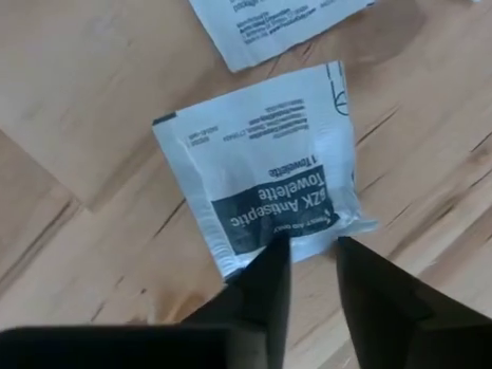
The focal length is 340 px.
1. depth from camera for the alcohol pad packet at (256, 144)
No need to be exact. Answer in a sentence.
In camera coordinates, the alcohol pad packet at (256, 144) has a depth of 102mm.
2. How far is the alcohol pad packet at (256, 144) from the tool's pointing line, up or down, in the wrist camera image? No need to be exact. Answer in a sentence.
In the eye-in-hand camera, the up/down gap between the gripper's aim and the alcohol pad packet at (256, 144) is 33mm up.
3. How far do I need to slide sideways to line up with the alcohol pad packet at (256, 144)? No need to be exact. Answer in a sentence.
The side offset from the fingertips to the alcohol pad packet at (256, 144) works out to 19mm left.
